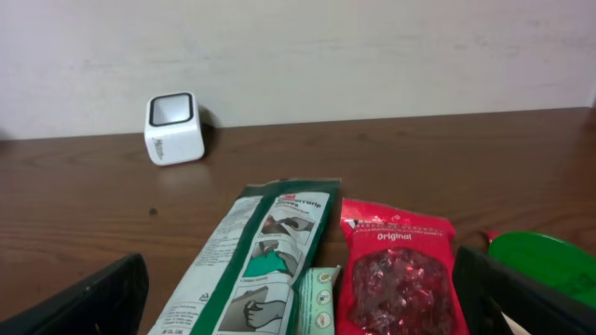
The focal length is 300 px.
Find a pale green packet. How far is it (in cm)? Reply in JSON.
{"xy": [315, 312], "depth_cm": 23.2}
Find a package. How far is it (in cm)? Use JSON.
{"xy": [235, 297], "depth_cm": 24.2}
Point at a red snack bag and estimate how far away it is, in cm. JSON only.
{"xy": [398, 298], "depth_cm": 23.5}
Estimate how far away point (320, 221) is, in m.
0.314
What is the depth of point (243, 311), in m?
0.226
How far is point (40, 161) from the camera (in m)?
0.558
